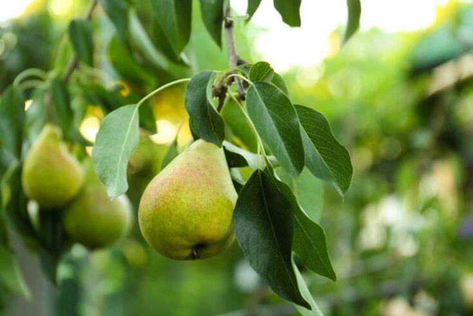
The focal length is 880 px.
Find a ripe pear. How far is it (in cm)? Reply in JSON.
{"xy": [190, 205], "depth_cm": 58.9}
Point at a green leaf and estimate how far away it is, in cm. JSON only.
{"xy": [268, 235], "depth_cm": 58.5}
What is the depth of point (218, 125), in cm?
59.3
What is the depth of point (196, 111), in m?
0.594
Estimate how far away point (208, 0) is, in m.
0.697
